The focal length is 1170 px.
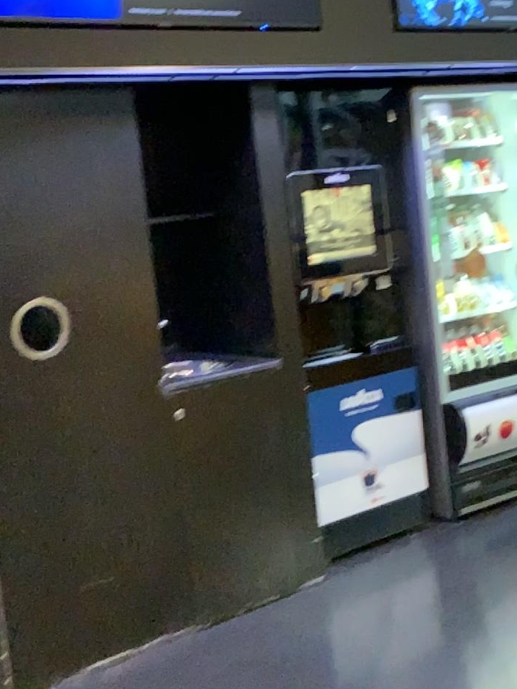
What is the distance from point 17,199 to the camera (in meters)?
3.60

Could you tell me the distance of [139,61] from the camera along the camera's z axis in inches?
141

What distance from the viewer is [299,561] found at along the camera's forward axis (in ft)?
14.3

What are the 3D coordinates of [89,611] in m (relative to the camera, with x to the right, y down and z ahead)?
(-0.53, 0.84, 3.82)

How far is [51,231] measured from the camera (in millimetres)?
3670

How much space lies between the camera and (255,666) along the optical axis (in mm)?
3705

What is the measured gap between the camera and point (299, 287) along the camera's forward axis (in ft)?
14.1

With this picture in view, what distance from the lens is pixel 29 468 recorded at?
3.66m

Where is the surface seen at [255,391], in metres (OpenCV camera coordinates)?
(-0.01, 0.16, 4.17)

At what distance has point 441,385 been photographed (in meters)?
4.92

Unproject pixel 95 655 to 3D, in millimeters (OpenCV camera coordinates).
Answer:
(-515, 984, 3832)

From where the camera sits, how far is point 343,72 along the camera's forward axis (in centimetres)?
407
